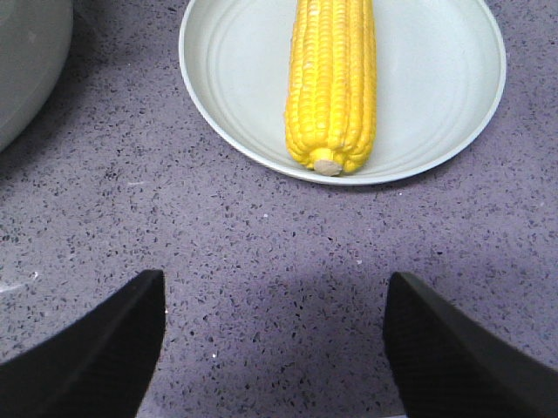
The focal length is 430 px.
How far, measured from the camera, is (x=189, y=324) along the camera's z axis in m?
0.215

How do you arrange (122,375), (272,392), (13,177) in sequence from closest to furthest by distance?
(122,375)
(272,392)
(13,177)

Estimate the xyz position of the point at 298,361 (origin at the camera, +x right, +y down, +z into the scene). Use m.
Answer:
(0.010, 0.081, 0.209)

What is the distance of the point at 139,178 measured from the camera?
0.247 m

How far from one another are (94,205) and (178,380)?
105 millimetres

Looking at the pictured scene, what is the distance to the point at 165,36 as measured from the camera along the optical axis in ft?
0.963

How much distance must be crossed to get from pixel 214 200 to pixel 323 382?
0.109m

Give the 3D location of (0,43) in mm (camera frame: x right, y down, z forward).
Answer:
(-136, -74, 212)

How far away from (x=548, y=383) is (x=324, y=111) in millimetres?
164

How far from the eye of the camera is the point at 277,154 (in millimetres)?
245

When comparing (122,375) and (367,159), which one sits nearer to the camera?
(122,375)

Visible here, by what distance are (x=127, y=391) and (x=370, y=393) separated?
148 mm

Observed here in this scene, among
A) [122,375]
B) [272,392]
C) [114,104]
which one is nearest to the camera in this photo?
[122,375]

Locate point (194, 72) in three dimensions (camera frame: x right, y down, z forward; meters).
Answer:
(-0.050, -0.073, 0.259)

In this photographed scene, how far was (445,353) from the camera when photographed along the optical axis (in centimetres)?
8.4

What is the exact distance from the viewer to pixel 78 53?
286 mm

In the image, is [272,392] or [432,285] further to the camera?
[432,285]

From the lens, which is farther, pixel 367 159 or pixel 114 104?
pixel 114 104

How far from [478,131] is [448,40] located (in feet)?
0.284

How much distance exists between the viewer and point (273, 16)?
29.7cm

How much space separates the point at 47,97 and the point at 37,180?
0.189 ft

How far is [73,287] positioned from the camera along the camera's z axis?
8.69 inches

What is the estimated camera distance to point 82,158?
9.94 inches
